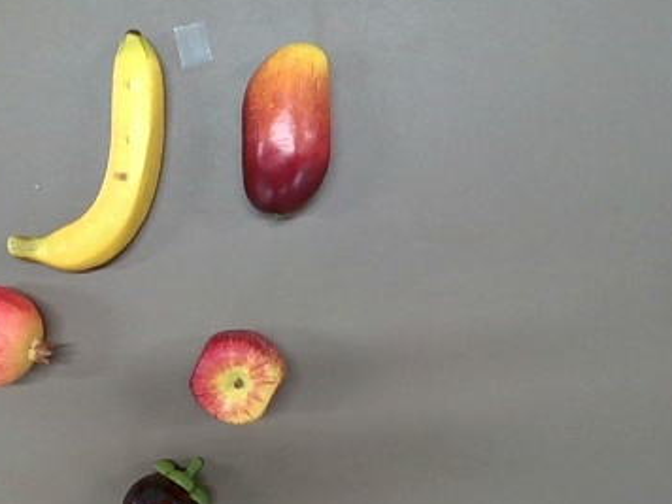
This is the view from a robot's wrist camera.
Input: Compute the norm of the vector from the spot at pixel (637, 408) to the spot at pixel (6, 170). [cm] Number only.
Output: 53.2
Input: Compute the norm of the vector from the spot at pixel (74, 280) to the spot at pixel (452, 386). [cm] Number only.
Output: 31.2
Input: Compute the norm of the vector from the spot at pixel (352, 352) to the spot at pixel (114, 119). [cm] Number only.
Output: 25.3
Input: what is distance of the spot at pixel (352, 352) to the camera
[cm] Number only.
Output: 58.3
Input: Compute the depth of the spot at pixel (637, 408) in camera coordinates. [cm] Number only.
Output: 60.1
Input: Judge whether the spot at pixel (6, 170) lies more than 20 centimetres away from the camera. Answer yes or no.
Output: yes
